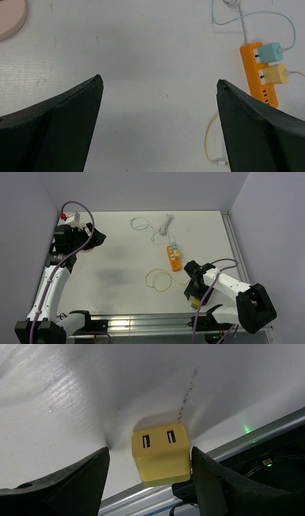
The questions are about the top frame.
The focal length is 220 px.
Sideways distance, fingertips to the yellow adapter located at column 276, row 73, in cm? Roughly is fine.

right by 24 centimeters

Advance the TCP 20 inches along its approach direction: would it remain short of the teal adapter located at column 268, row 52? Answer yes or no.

no

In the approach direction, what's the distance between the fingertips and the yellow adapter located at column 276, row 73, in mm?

202 millimeters

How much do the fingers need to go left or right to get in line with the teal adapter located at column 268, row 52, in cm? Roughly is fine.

right by 23 centimeters

